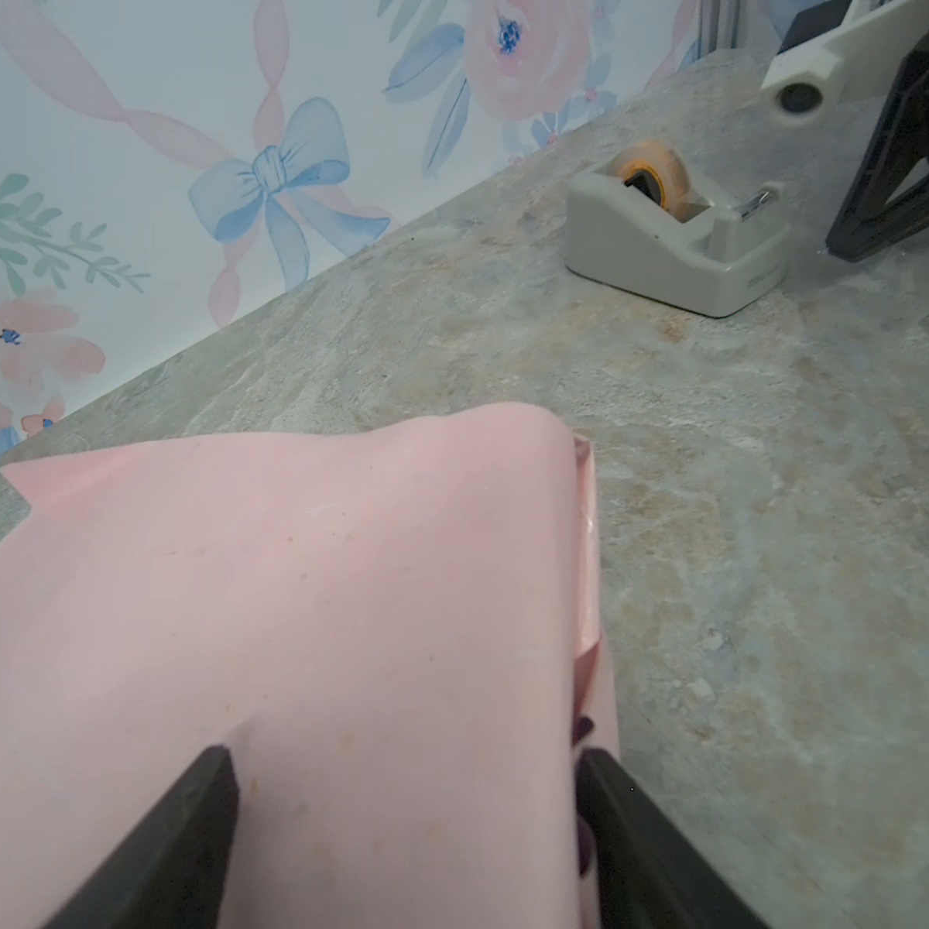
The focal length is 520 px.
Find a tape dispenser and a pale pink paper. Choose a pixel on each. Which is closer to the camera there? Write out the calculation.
Tape dispenser: pixel (663, 237), depth ≈ 27.3 cm
Pale pink paper: pixel (327, 605), depth ≈ 11.7 cm
Depths: 11.7 < 27.3
Closer: pale pink paper
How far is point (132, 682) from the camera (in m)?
0.120
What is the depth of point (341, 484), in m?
0.143
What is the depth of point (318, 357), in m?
0.363
